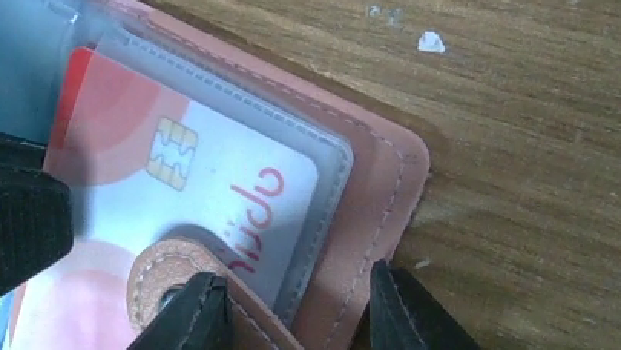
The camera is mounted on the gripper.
### Going by the picture, should the pale pinkish-white VIP card at (154, 165) be shifted right or left to make it less off-centre?
right

### If you faced the camera, which of your ears, left or right, would be farther from the pale pinkish-white VIP card at (154, 165)?
left

